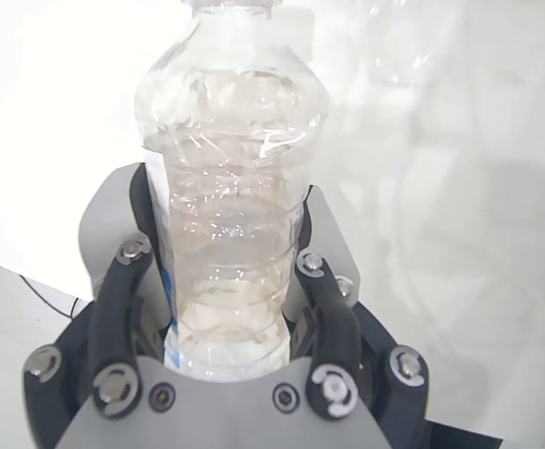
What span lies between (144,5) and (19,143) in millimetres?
138

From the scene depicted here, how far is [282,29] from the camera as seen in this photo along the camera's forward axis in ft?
0.458

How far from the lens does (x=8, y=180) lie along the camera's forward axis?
0.632 ft

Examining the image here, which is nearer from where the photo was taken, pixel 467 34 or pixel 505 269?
pixel 467 34

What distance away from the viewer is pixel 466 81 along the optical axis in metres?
0.143

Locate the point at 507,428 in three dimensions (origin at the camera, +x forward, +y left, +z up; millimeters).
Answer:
(224, -165, -144)

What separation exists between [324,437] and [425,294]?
0.484ft

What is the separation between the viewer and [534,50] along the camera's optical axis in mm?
134

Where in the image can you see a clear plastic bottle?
(232,131)

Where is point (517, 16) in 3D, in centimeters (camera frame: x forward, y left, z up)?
(13.0, -11.3, 9.4)

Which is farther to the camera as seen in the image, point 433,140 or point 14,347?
point 14,347

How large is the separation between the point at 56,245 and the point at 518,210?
30.5cm

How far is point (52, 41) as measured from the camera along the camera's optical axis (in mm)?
149

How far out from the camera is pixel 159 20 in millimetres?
141

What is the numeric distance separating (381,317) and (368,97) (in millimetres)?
134

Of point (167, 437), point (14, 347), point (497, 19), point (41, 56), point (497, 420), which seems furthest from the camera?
point (14, 347)

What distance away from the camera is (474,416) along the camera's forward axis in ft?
0.728

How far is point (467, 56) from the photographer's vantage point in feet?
0.454
